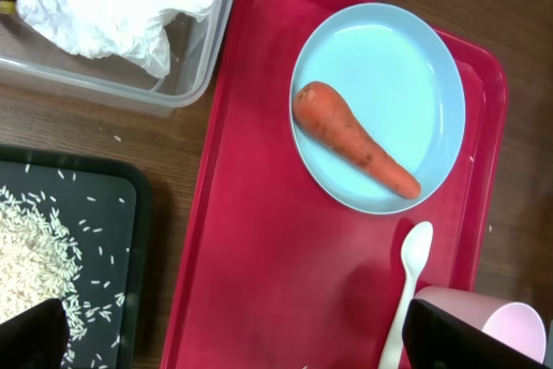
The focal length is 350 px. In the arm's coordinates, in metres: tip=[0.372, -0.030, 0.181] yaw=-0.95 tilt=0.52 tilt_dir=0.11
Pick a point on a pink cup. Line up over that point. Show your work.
Pink cup: at (508, 320)
Spot straight below the gripper: (172, 234)
Error right in the image ≈ 0.255 m
Error up in the image ≈ -0.065 m
Image right, in the arm's axes = (cos(yaw), sin(yaw)) = (cos(-0.95), sin(-0.95)) = (0.582, -0.813)
Image up, in the arm's axes = (-sin(yaw), cos(yaw)) = (0.813, 0.582)
Move = error right × image right + error up × image up = 0.255 × (0.582, -0.813) + (-0.065) × (0.813, 0.582) = (0.096, -0.245) m
Goal = tip + move = (0.372, -0.030) + (0.096, -0.245) = (0.468, -0.275) m
Distance to move = √(0.096² + (-0.245)²) = 0.263 m
Lined up before moving (within 0.02 m)? 0.263 ≥ 0.02, so no
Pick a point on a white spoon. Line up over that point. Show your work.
White spoon: at (415, 250)
Spot straight below the gripper: (172, 234)
Error right in the image ≈ 0.230 m
Error up in the image ≈ -0.021 m
Image right, in the arm's axes = (cos(yaw), sin(yaw)) = (cos(-0.95), sin(-0.95)) = (0.582, -0.813)
Image up, in the arm's axes = (-sin(yaw), cos(yaw)) = (0.813, 0.582)
Move = error right × image right + error up × image up = 0.230 × (0.582, -0.813) + (-0.021) × (0.813, 0.582) = (0.117, -0.199) m
Goal = tip + move = (0.372, -0.030) + (0.117, -0.199) = (0.489, -0.229) m
Distance to move = √(0.117² + (-0.199)²) = 0.231 m
Lined up before moving (within 0.02 m)? 0.231 ≥ 0.02, so no
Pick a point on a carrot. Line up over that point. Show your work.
Carrot: at (325, 117)
Spot straight below the gripper: (172, 234)
Error right in the image ≈ 0.113 m
Error up in the image ≈ 0.093 m
Image right, in the arm's axes = (cos(yaw), sin(yaw)) = (cos(-0.95), sin(-0.95)) = (0.582, -0.813)
Image up, in the arm's axes = (-sin(yaw), cos(yaw)) = (0.813, 0.582)
Move = error right × image right + error up × image up = 0.113 × (0.582, -0.813) + 0.093 × (0.813, 0.582) = (0.141, -0.038) m
Goal = tip + move = (0.372, -0.030) + (0.141, -0.038) = (0.513, -0.068) m
Distance to move = √(0.141² + (-0.038)²) = 0.146 m
Lined up before moving (within 0.02 m)? 0.146 ≥ 0.02, so no
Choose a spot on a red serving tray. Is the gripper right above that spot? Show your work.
Red serving tray: at (292, 275)
Spot straight below the gripper: (172, 234)
Error right in the image ≈ 0.104 m
Error up in the image ≈ -0.039 m
Image right, in the arm's axes = (cos(yaw), sin(yaw)) = (cos(-0.95), sin(-0.95)) = (0.582, -0.813)
Image up, in the arm's axes = (-sin(yaw), cos(yaw)) = (0.813, 0.582)
Move = error right × image right + error up × image up = 0.104 × (0.582, -0.813) + (-0.039) × (0.813, 0.582) = (0.029, -0.107) m
Goal = tip + move = (0.372, -0.030) + (0.029, -0.107) = (0.401, -0.137) m
Distance to move = √(0.029² + (-0.107)²) = 0.111 m
Lined up (within 0.02 m)? 0.111 ≥ 0.02, so no
